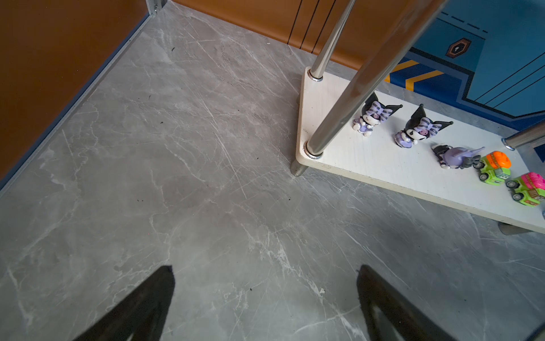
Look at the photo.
the purple horned toy located at column 375, row 111 along-axis offset from the fingertips: 21.9 cm
gripper line to the purple horned toy located at column 375, row 111, vertical (wrist cam): 3.0 cm up
the purple horned toy located at column 375, row 111 L/R of the jaws: right
